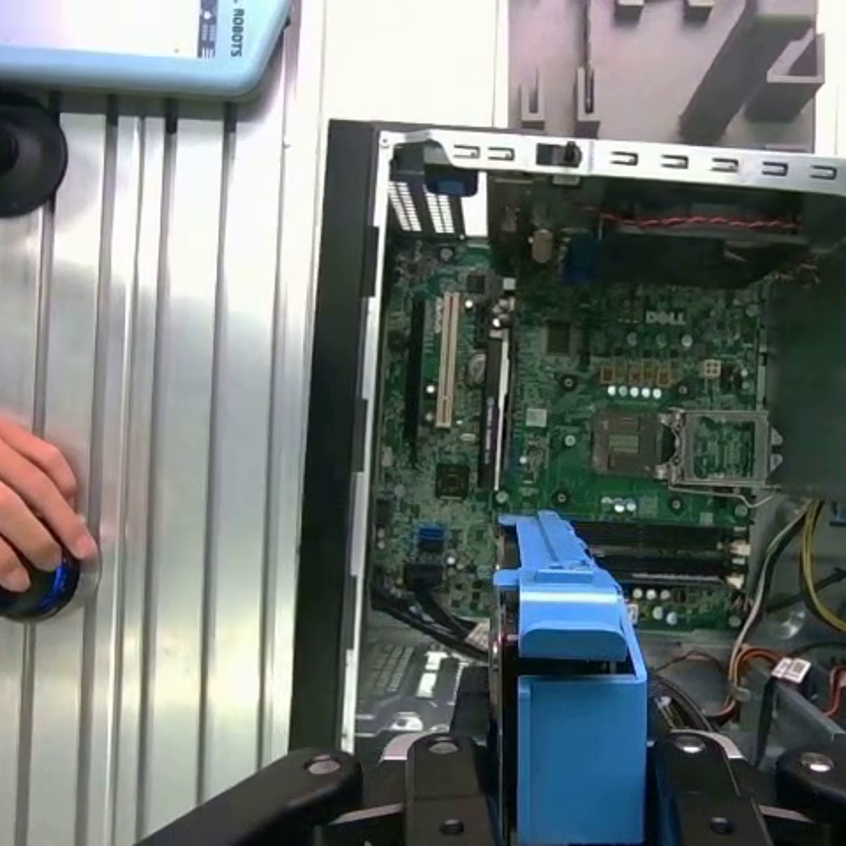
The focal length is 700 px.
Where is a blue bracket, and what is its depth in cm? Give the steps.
Position in the image: (580, 718)
Edge pixels: (519, 684), (646, 672)
Apparent size = sqrt((646 - 519)^2 + (684 - 672)^2) = 128 px
True size ≈ 2.1 cm
Depth = focal length * true size / apparent size = 700 * 2.1 / 128 = 11.5 cm
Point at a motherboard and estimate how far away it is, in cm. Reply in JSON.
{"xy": [541, 386], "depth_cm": 45.6}
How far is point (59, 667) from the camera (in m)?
0.465
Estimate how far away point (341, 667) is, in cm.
29.8
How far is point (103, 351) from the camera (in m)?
0.470
